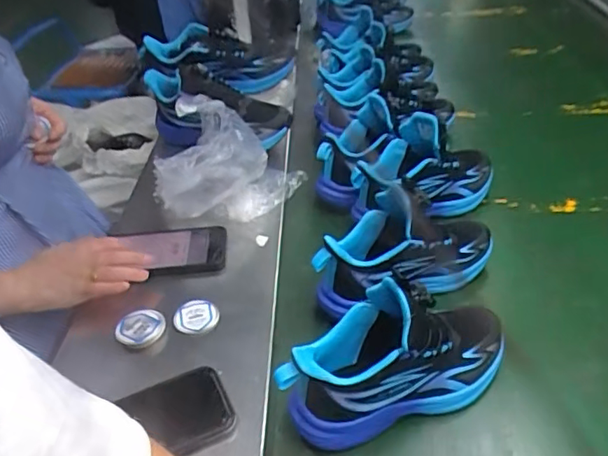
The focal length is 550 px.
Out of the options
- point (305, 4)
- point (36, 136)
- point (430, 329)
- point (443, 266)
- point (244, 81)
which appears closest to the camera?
point (430, 329)

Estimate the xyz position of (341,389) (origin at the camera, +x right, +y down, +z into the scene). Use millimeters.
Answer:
(32, 140, 482)

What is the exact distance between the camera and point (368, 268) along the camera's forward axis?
59.6cm

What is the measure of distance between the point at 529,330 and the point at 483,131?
1.637ft

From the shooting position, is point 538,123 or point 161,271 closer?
point 161,271

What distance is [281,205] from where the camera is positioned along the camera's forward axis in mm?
807

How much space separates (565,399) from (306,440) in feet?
0.86

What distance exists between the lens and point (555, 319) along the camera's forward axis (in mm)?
636

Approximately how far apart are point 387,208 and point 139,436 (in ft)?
1.42

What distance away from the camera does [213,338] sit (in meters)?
0.61

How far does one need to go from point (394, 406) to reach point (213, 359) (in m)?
0.20

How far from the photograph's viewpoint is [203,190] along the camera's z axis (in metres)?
0.76

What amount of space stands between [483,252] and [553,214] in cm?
17.8

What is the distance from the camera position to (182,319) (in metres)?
0.64

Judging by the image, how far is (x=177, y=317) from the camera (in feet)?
2.10

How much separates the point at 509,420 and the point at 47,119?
2.223 ft

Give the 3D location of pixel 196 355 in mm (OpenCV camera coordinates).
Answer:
(-117, 138, 601)

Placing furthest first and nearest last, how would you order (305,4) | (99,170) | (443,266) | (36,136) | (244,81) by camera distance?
(305,4) → (99,170) → (244,81) → (36,136) → (443,266)

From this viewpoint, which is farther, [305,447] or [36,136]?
[36,136]

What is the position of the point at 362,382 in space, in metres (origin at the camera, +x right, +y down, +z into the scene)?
(0.050, 0.135, 0.482)

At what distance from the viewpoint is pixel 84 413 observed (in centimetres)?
25.8

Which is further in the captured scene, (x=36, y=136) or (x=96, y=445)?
(x=36, y=136)

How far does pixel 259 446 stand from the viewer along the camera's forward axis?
1.684 ft
